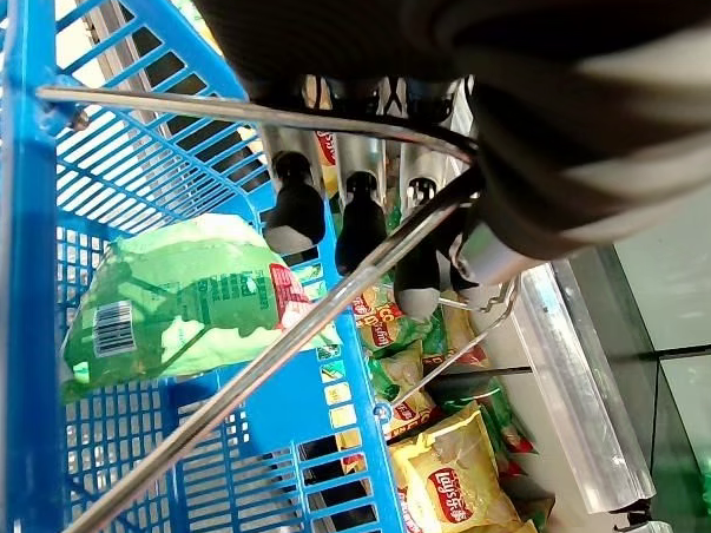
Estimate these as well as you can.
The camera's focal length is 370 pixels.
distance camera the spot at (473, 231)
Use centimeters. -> 8.4 cm
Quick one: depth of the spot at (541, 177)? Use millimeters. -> 58 mm
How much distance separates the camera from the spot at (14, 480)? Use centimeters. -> 8.4 cm
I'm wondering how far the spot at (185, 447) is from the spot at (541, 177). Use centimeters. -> 8.4 cm
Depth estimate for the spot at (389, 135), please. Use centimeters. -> 8.6 cm
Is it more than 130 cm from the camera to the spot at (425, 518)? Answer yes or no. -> no
